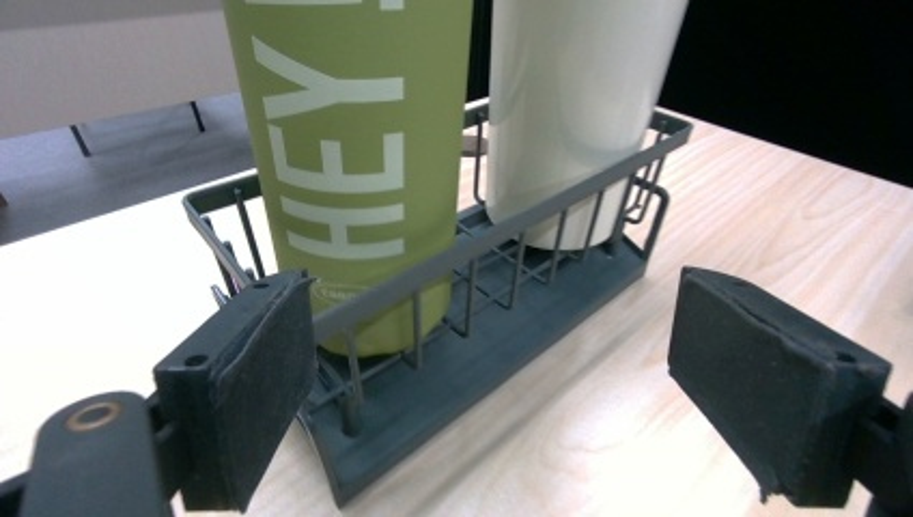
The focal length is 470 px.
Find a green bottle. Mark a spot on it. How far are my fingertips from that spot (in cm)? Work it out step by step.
Where the fingertips would meet: at (496, 289), depth ≈ 11.4 cm
Green bottle: at (349, 65), depth ≈ 11.7 cm
Ahead = object depth − fingertip depth = 11.7 − 11.4 = 0.3 cm
Right of the fingertips ≈ -3.6 cm
Down from the fingertips ≈ -5.6 cm
Total distance = √(ahead² + right² + down²) = √(0.3² + (-3.6)² + (-5.6)²) = 6.7 cm
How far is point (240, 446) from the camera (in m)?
0.07
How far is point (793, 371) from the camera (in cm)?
6.7
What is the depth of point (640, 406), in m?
0.23
